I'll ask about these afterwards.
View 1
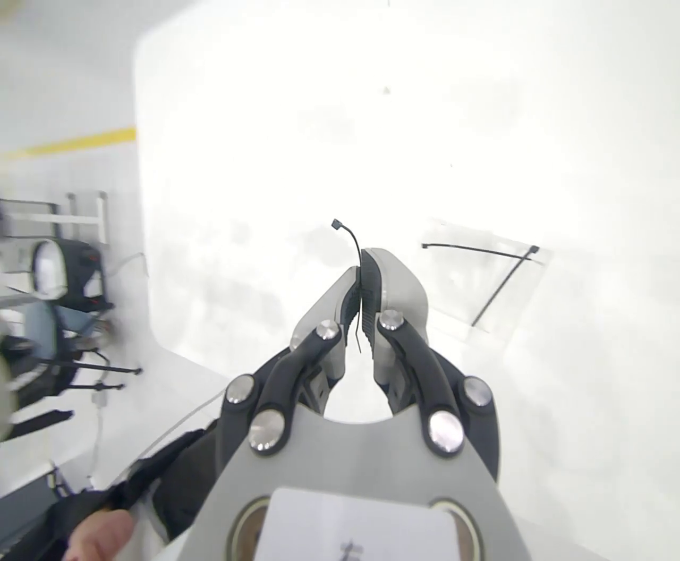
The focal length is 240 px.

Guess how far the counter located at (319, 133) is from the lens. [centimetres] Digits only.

28.6

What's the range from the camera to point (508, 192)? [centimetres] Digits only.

20.7

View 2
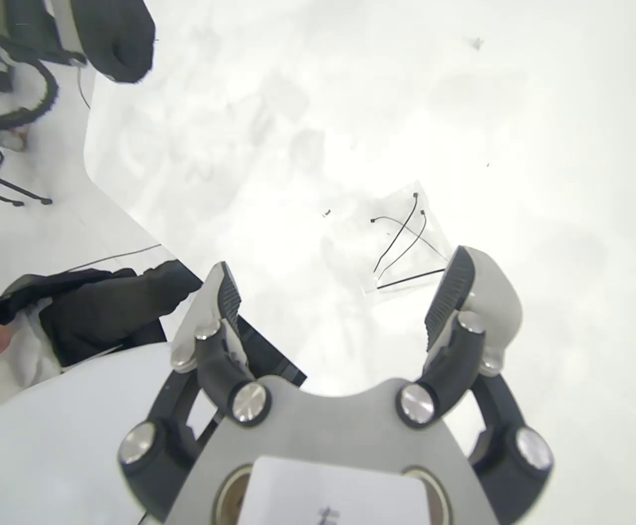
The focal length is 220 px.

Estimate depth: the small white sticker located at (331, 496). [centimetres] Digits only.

4.4

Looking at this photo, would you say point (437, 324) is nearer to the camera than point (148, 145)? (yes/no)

yes

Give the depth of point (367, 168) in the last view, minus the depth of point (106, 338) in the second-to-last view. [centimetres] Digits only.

-209.5

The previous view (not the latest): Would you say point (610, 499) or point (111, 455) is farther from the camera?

point (111, 455)

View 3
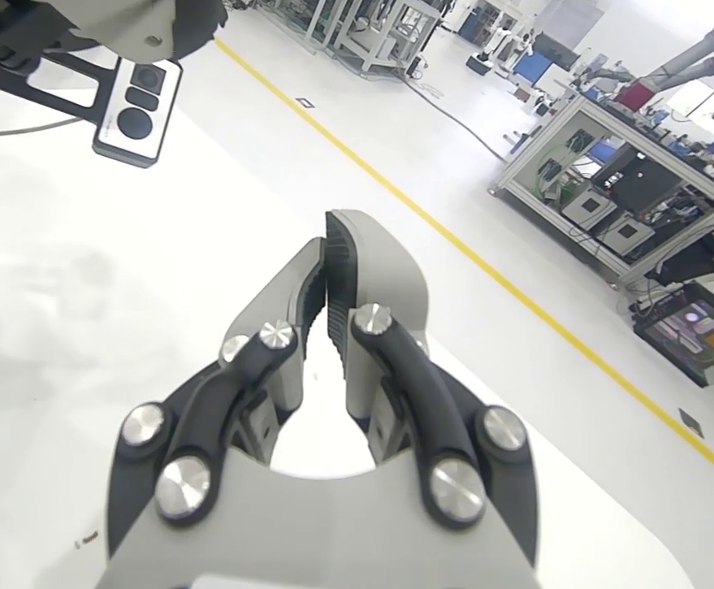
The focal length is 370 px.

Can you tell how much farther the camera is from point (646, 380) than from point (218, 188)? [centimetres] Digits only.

182.5

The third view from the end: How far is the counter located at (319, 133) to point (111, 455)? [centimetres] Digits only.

402.0

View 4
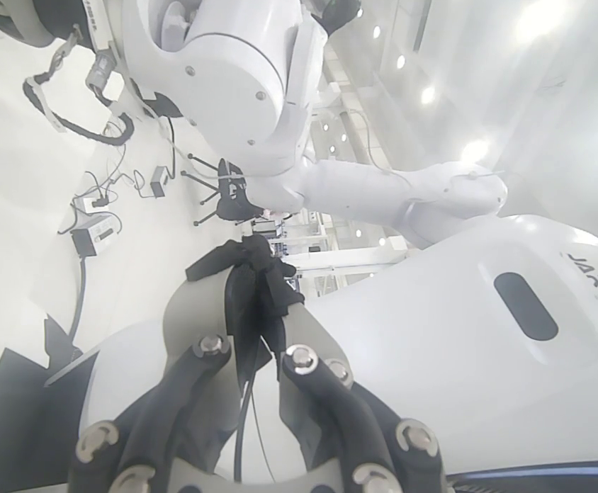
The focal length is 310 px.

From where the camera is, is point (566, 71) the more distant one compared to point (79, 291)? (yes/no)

yes

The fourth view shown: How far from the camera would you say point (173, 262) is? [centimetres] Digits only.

244.8

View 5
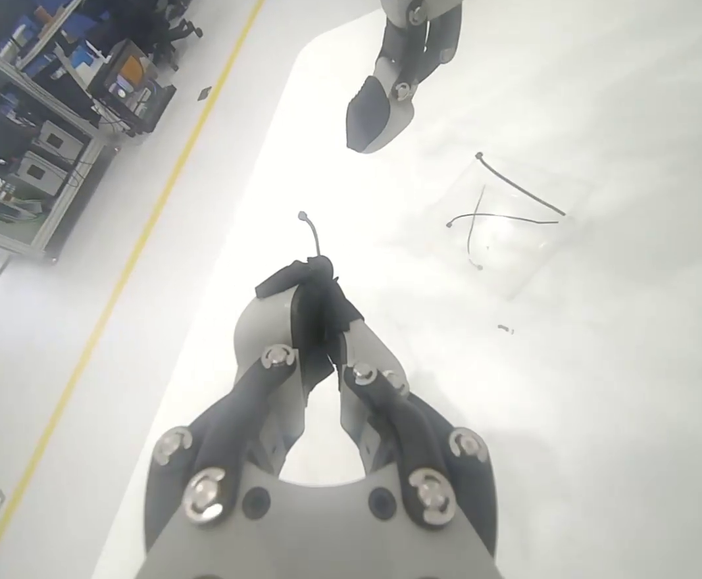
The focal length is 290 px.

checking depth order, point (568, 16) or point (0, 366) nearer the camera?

point (568, 16)

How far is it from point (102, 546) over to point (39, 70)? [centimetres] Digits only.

316.6

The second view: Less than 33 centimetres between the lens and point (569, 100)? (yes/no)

yes

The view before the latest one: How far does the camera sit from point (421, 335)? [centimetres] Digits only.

31.8

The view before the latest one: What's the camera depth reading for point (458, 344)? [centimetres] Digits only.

30.4

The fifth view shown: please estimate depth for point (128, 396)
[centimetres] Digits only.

134.9

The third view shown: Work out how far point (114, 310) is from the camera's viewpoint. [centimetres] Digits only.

32.4

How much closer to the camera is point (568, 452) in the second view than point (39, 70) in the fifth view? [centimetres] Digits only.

181.6

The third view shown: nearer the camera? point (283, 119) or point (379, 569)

point (379, 569)

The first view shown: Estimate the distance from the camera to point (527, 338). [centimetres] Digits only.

21.0

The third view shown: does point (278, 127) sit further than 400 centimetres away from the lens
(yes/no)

no

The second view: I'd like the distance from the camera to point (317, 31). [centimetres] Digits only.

24.4

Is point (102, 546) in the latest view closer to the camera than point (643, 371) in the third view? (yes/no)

yes

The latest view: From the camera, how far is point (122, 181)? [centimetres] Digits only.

230.7

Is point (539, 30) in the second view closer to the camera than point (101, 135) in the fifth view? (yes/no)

yes

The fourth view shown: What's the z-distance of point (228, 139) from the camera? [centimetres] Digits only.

24.8

